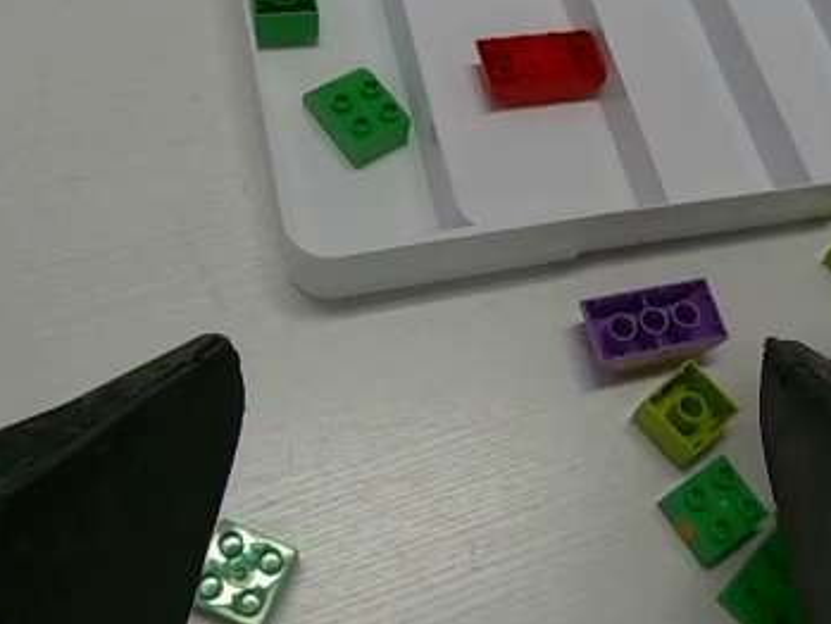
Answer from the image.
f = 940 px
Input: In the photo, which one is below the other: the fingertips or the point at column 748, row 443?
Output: the point at column 748, row 443
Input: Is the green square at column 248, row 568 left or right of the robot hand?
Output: left
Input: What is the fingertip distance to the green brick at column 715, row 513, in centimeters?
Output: about 27.0 centimeters
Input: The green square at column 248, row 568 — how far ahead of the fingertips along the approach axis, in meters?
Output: about 0.048 meters
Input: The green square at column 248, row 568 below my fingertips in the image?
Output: yes
